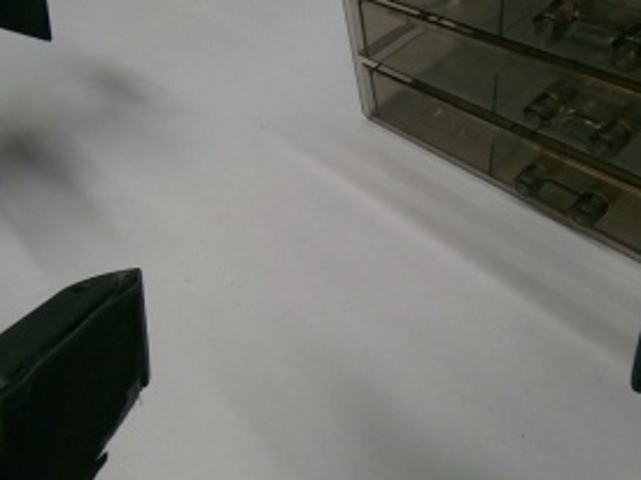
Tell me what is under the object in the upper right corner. A plain white surface
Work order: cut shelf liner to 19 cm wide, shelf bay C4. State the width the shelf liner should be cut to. 19 cm
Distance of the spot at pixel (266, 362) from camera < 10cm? no
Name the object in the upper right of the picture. A smoky, see-through drawer unit
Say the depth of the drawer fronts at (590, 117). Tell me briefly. Somewhere near 16.8cm.
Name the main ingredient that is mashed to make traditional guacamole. Avocado
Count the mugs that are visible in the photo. There are no mugs in view.
